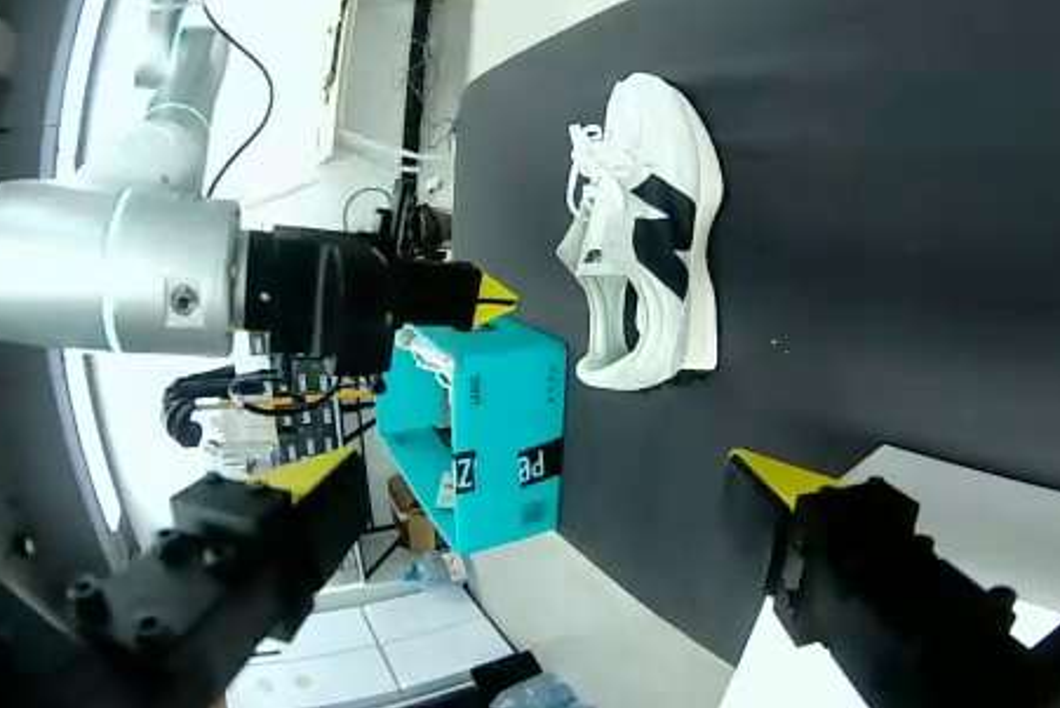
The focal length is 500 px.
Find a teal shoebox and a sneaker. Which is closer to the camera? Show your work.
Teal shoebox: pixel (482, 438), depth ≈ 57.4 cm
Sneaker: pixel (645, 179), depth ≈ 40.8 cm
Compare the depths: 40.8 < 57.4
Closer: sneaker
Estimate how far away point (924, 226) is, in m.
0.26
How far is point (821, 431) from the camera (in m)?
0.33
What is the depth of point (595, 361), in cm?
42.6
